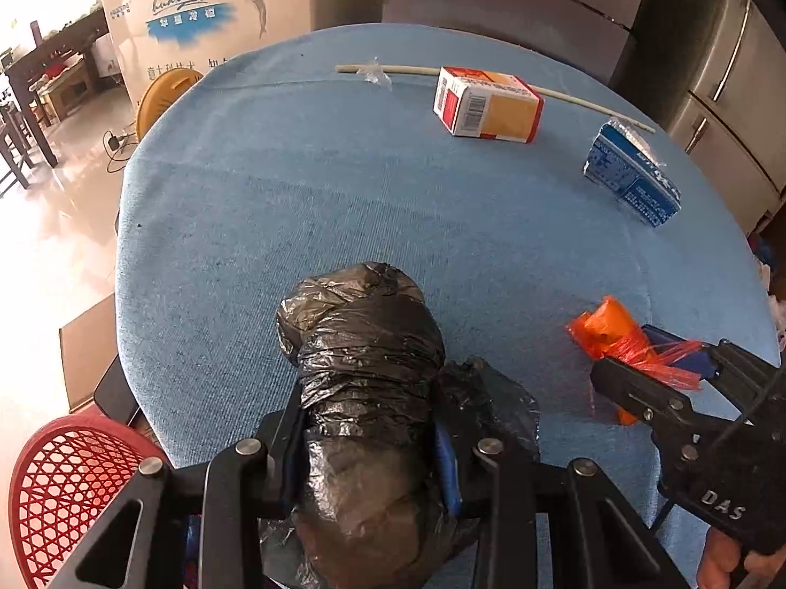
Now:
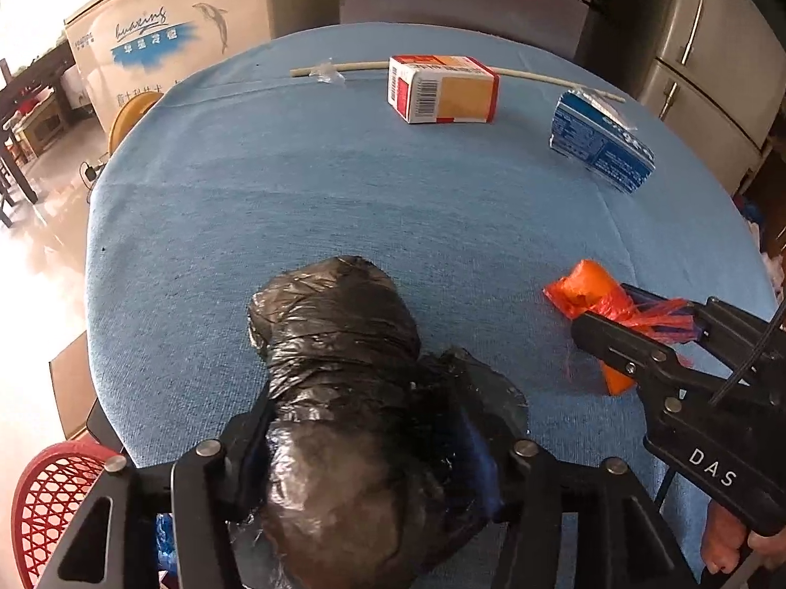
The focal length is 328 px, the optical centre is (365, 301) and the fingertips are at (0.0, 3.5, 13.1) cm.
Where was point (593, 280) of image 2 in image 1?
[615, 320]
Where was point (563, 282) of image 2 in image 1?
[587, 318]
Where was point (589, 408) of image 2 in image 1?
[598, 433]
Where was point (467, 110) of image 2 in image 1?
[510, 129]
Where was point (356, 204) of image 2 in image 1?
[395, 210]
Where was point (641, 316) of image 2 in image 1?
[657, 357]
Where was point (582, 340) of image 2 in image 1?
[602, 384]
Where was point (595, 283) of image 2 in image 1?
[617, 323]
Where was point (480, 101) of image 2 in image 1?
[523, 122]
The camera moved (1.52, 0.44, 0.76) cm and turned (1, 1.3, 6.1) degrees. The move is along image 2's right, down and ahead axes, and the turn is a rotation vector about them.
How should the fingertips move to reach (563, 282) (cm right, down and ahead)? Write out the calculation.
Same point in image 1: (587, 318)
Lens distortion: too large to triangulate
Depth by eye ≈ 14.2 cm
Right of the camera ≈ 9.9 cm
Down from the camera ≈ -1.0 cm
From the fingertips = (right, down, depth) - fingertips = (9.9, -1.0, 14.2) - (0.0, 3.5, 13.1) = (9.9, -4.5, 1.1) cm
Would closing now pinch that exact spot? no
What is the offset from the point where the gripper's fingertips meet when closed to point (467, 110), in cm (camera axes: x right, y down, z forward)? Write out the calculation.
Same point in image 1: (510, 129)
Lens distortion: too large to triangulate
Depth by eye ≈ 22.6 cm
Right of the camera ≈ 8.4 cm
Down from the camera ≈ -15.7 cm
From the fingertips = (right, down, depth) - fingertips = (8.4, -15.7, 22.6) - (0.0, 3.5, 13.1) = (8.4, -19.2, 9.5) cm
Would closing now pinch that exact spot? no
